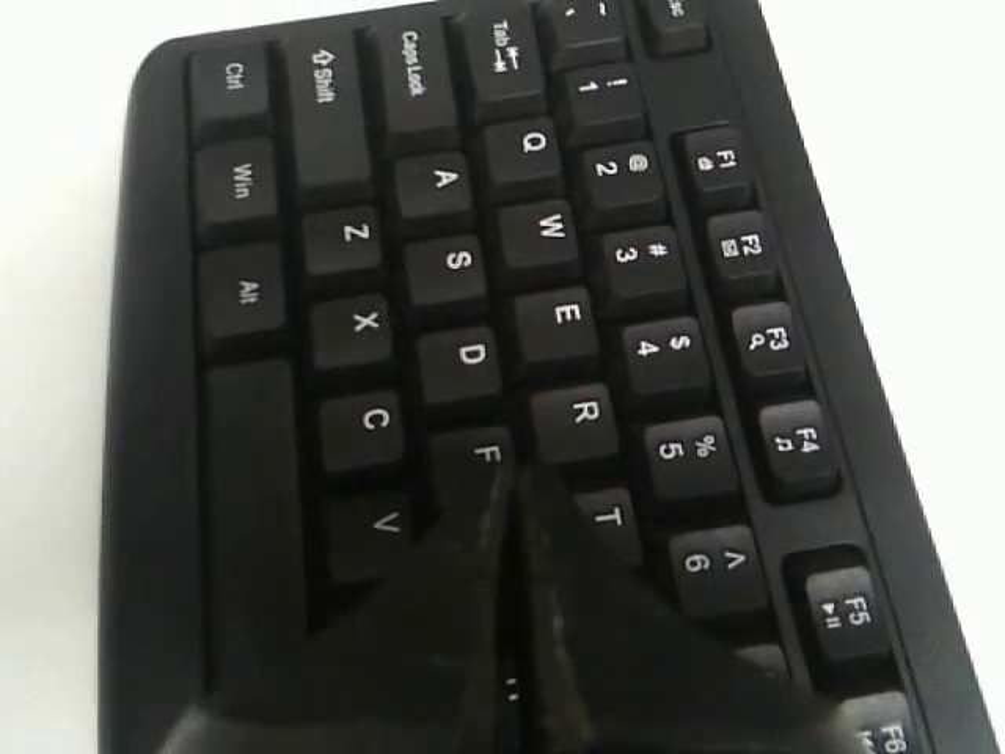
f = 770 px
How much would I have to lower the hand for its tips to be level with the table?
Approx. 3.3 cm
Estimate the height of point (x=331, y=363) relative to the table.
Approx. 1.8 cm
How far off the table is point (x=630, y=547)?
Approx. 2.0 cm
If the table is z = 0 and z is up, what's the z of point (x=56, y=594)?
Approx. 0.0 cm
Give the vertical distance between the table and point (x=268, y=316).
Approx. 1.6 cm
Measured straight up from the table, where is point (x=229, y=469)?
Approx. 1.6 cm
